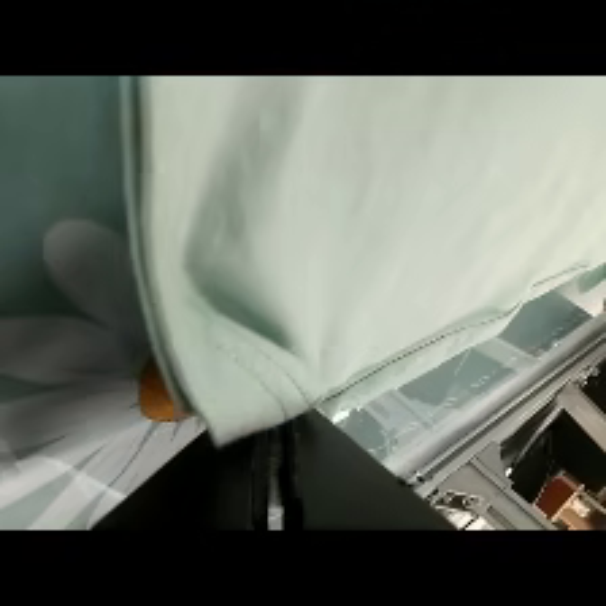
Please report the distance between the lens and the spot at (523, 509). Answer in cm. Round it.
45cm
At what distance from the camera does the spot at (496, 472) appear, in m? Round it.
0.46m
